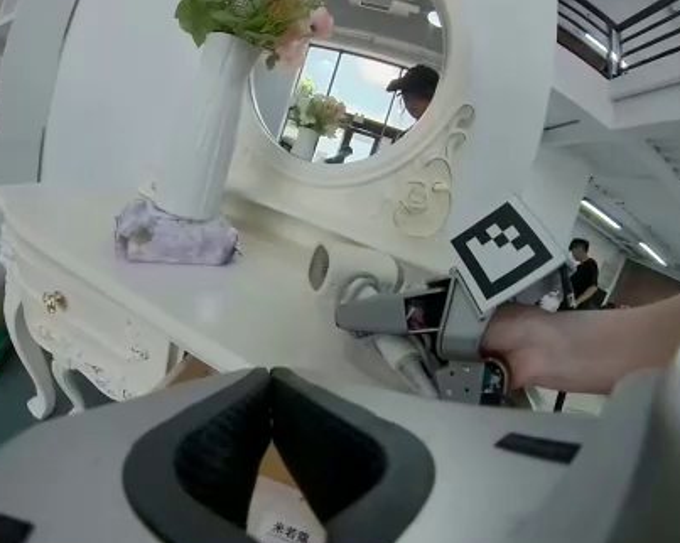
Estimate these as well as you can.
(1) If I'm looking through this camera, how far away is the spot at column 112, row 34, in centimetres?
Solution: about 39.2cm
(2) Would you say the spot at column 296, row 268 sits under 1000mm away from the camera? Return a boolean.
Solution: true
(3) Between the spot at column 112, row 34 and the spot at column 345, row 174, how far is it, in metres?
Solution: about 0.934m
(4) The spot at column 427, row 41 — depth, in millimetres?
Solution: about 456mm
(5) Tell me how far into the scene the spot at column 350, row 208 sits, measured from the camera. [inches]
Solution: about 21.5in
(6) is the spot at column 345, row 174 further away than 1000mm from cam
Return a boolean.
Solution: false
